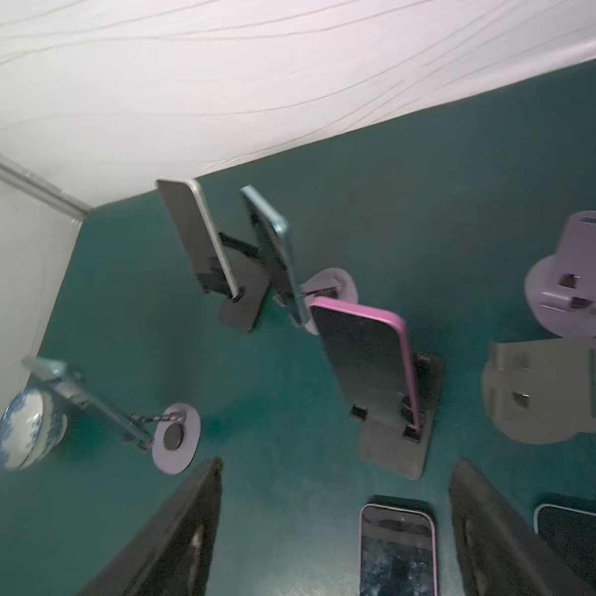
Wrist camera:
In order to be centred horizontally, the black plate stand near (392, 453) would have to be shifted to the left.
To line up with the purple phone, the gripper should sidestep right.
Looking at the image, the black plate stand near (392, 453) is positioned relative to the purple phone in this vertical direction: down.
